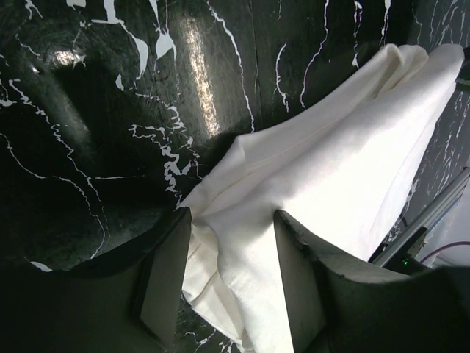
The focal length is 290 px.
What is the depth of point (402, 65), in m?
0.21
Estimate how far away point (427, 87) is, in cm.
20.3
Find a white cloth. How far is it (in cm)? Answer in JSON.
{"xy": [336, 165], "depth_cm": 17.1}
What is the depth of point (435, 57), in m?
0.22
